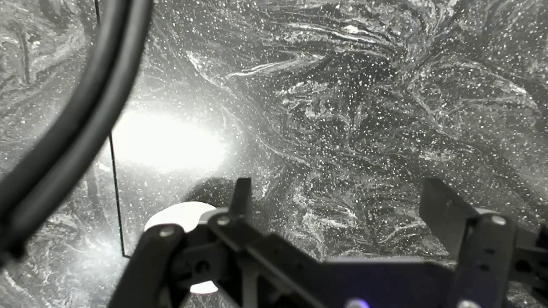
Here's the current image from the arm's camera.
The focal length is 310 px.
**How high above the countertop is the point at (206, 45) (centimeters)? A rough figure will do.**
0 cm.

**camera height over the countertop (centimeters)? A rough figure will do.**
32 cm.

